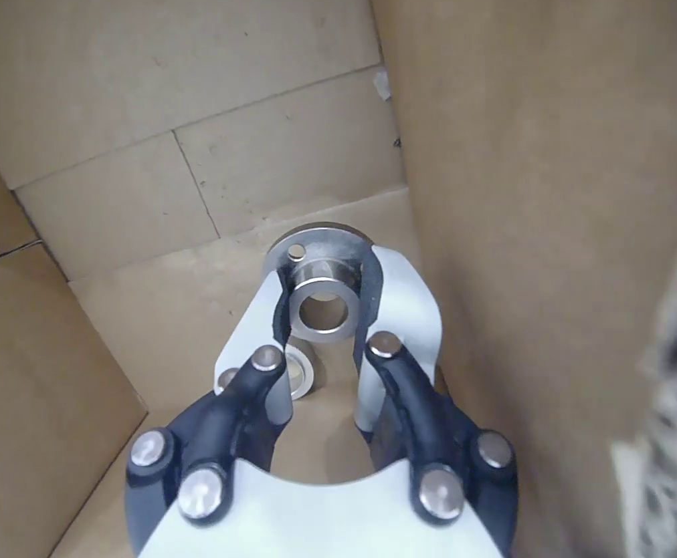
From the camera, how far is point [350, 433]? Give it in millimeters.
185
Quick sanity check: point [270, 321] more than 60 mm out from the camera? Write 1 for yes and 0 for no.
1
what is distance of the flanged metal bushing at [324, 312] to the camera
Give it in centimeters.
13.0
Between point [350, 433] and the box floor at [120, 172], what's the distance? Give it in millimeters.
194
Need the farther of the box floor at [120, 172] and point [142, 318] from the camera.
point [142, 318]
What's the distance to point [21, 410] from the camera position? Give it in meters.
0.164
